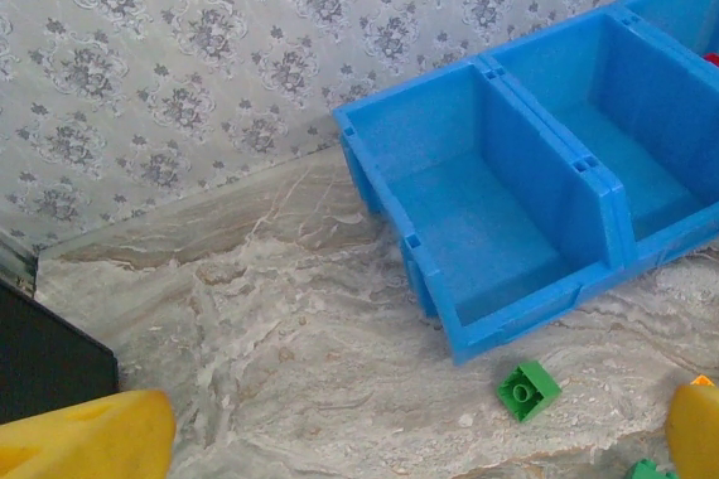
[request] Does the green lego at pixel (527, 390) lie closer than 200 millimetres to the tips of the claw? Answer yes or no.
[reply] No.
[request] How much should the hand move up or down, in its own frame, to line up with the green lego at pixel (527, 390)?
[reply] 198 millimetres down.
